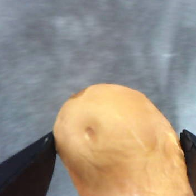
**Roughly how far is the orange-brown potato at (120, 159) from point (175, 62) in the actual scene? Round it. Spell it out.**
nine centimetres

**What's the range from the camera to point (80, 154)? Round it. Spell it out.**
eleven centimetres

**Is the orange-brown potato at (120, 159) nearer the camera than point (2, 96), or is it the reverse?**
the orange-brown potato at (120, 159)

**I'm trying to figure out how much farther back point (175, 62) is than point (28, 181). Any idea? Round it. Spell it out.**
seven centimetres

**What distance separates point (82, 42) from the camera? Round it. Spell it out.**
fifteen centimetres

